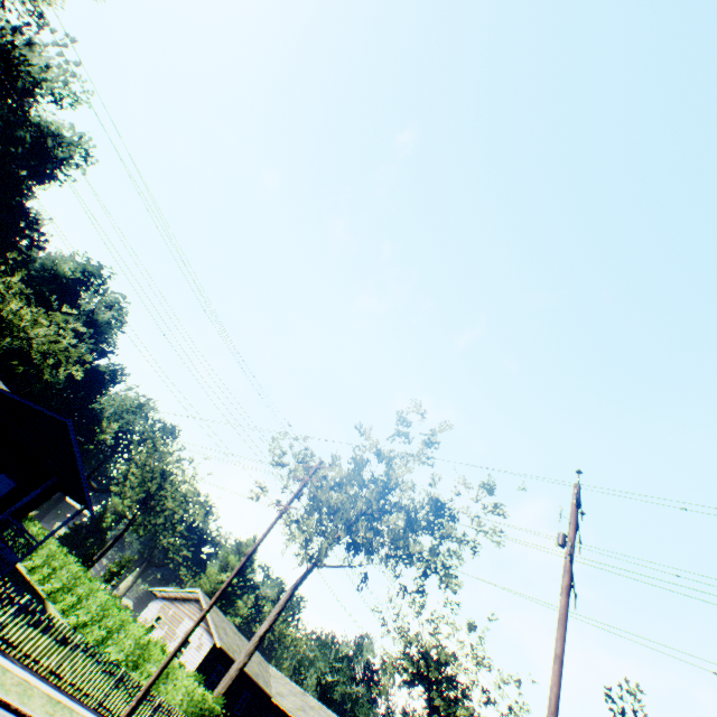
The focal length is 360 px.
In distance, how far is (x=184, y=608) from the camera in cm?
3412

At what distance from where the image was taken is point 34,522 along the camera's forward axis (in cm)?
3434

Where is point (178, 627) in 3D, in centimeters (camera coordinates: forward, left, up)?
(3262, 1636, -2452)

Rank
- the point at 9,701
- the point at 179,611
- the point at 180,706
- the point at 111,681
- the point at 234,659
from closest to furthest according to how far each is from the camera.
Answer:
1. the point at 9,701
2. the point at 111,681
3. the point at 180,706
4. the point at 234,659
5. the point at 179,611

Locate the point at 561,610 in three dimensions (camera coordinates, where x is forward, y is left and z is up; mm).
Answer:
(8891, -5043, -6237)

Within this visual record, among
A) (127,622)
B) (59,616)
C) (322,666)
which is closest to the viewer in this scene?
(127,622)

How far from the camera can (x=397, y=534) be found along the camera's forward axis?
2819 cm

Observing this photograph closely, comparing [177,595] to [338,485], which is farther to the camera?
[177,595]

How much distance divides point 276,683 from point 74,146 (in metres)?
77.3

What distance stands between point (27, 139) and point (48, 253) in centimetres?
3090

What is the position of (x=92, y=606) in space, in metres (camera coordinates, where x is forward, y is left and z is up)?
(22.91, 17.00, -15.86)

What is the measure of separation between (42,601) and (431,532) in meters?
25.5

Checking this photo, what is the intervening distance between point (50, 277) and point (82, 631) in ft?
230

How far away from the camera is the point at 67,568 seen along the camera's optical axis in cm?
2711

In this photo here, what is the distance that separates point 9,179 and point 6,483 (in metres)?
35.6

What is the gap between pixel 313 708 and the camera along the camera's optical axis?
34906mm

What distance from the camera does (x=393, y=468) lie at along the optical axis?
25.6 meters

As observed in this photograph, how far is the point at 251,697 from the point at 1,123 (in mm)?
57889

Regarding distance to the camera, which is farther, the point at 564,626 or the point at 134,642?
the point at 134,642

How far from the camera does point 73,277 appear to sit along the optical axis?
2842 inches

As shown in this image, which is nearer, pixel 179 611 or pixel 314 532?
pixel 314 532

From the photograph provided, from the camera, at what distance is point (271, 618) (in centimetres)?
2170

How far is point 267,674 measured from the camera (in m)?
37.2
